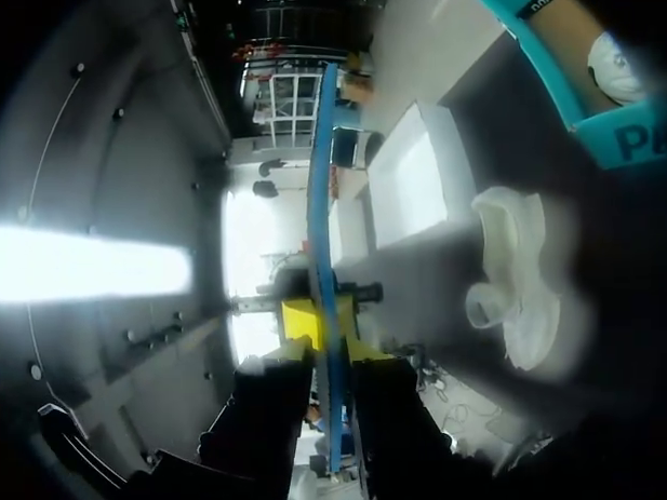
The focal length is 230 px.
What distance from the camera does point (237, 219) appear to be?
4446 millimetres

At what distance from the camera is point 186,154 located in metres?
3.469

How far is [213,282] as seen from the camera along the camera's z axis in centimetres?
429.8

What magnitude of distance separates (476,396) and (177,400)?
4180mm

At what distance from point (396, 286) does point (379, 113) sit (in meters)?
2.479

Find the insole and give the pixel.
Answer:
(322, 187)

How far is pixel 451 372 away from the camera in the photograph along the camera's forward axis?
1.557ft

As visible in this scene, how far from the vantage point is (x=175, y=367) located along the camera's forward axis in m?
2.791

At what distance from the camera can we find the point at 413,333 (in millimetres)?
689

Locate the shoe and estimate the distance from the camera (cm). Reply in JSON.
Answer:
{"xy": [519, 284], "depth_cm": 22.1}

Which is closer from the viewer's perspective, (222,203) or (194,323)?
(194,323)

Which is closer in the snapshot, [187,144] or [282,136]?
[187,144]

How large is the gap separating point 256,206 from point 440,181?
4.574m

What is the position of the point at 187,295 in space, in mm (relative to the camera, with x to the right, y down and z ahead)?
(-2810, 873, 3700)

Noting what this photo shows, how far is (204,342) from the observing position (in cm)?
413.6

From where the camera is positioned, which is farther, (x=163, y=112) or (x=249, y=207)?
(x=249, y=207)

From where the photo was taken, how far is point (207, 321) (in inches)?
158.03

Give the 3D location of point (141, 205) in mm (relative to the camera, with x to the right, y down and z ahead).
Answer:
(-2643, -618, 2274)

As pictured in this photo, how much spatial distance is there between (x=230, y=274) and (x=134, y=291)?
2485mm
